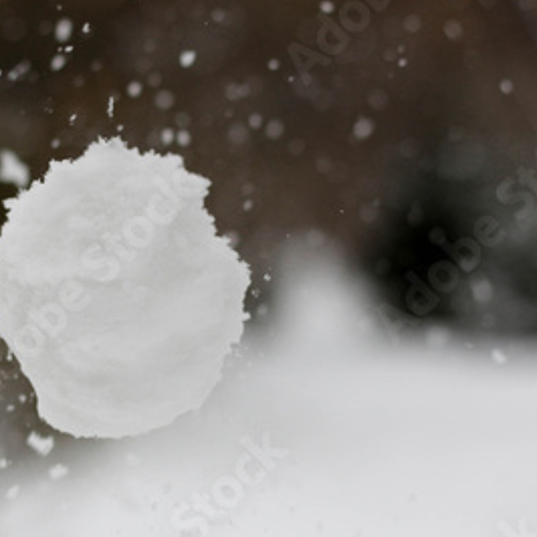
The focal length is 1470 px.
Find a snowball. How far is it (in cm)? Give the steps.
Location: (116, 291)
Opposite edges: (103, 142), (130, 435)
Size in the image = √((130 - 103)² + (435 - 142)²) = 294 px
Actual size ≈ 9.0 cm
Depth = focal length · actual size / size in the image = 1470 · 9.0 / 294 = 45.0 cm
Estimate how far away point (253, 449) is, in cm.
47.7
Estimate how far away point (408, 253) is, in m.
0.475
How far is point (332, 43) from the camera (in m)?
0.469
